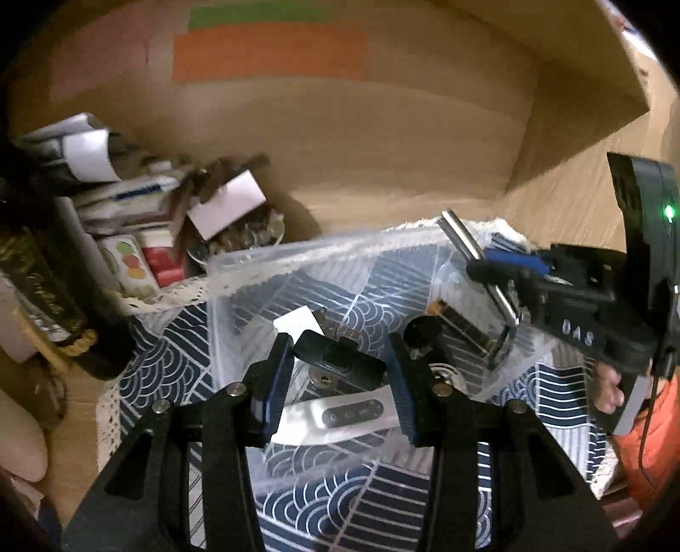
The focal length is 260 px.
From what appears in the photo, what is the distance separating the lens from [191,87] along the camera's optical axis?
0.181 m

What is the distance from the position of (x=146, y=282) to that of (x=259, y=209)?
0.455 ft

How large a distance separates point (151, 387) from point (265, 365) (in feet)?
0.507

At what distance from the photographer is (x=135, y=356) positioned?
17.4 cm

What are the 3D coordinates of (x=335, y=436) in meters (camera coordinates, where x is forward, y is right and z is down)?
(0.147, -0.003, 0.105)

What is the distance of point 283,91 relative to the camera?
21.9 cm

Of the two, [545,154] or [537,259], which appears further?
[545,154]

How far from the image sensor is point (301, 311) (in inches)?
7.56

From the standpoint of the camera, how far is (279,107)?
23.1 centimetres

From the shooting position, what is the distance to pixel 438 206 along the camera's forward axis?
1.288 feet

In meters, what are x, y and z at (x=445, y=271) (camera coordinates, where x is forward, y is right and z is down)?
(0.291, 0.125, -0.003)

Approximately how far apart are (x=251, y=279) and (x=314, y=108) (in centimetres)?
19.4

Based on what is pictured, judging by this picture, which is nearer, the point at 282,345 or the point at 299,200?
the point at 282,345

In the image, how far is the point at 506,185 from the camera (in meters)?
0.395

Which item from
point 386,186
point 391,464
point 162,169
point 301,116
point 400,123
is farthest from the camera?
point 386,186

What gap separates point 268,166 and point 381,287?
186 mm

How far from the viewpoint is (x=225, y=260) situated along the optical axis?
180 mm
